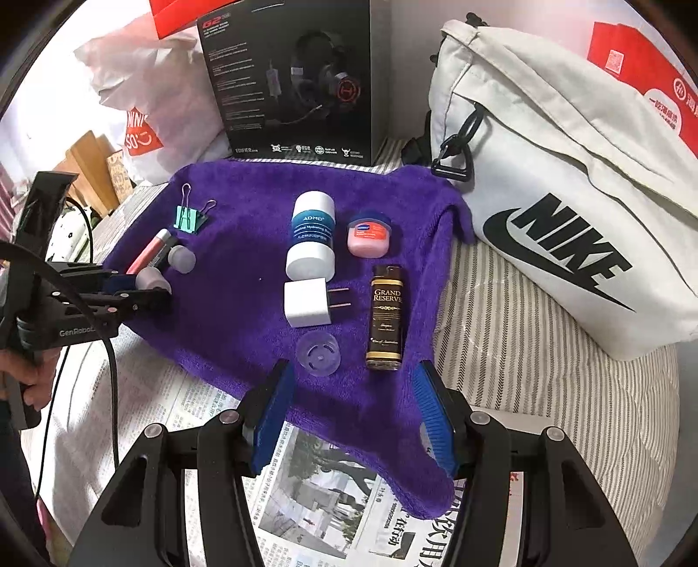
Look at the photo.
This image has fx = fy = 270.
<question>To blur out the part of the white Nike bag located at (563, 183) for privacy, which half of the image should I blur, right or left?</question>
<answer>right</answer>
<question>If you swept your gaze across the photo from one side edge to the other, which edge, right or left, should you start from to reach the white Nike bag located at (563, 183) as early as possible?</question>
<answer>right</answer>
